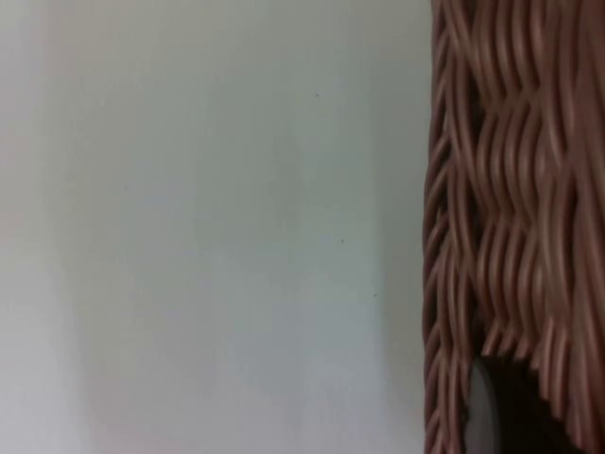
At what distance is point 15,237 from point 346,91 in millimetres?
149

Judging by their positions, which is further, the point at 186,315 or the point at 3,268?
the point at 186,315

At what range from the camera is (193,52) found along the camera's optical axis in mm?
233

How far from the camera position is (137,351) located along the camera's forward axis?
233mm

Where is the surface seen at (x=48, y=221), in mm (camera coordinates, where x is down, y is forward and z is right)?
(-6, 215, -95)

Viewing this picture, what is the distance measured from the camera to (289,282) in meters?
0.259

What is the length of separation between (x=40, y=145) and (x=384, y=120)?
0.148m

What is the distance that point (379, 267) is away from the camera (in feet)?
0.916

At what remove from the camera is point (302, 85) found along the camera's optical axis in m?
0.254

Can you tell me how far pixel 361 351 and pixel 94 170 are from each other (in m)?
0.146

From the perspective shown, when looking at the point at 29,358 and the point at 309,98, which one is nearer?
the point at 29,358

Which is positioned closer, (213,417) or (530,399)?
(530,399)

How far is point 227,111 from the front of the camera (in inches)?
9.48

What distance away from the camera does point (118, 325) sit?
0.229m

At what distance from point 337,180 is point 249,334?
0.263 ft

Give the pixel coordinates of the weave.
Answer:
[510,189]

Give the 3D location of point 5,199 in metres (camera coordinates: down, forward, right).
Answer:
(-0.014, 0.208, -0.107)

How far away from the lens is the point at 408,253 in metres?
0.286
